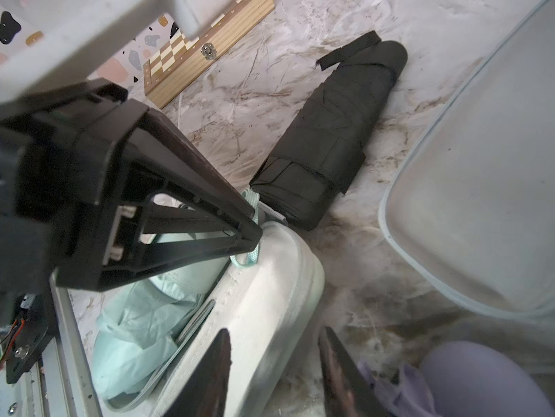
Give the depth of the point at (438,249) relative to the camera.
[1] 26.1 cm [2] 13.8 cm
[2]
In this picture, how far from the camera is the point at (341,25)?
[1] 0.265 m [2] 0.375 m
[1]
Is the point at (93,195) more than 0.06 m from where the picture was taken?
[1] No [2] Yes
[2]
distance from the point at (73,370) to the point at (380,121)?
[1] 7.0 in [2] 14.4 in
[2]
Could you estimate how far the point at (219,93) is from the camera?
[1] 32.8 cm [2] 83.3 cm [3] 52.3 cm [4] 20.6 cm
[1]
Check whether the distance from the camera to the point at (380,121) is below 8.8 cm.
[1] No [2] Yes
[1]
